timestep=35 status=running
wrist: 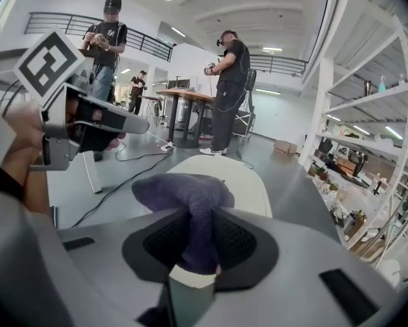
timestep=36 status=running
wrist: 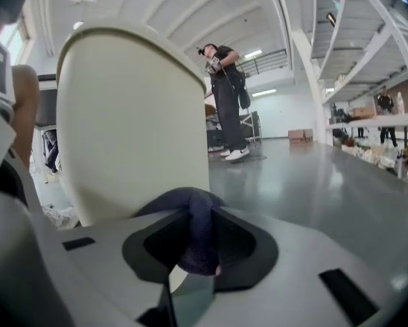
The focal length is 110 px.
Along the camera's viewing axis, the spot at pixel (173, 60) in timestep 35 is 3.8 meters out.
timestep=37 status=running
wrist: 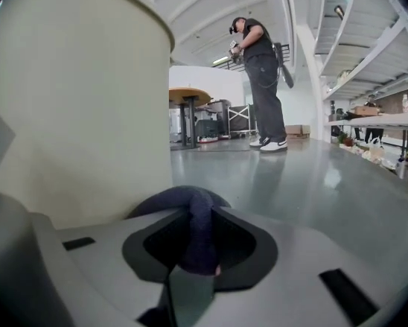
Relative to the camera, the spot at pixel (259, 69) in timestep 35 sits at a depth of 3.5 meters.
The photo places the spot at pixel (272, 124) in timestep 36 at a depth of 4.7 meters.
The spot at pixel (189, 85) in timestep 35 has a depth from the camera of 3.4 meters.
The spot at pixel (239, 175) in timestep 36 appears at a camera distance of 0.8 meters.
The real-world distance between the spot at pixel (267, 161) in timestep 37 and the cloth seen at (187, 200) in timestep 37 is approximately 0.7 meters.
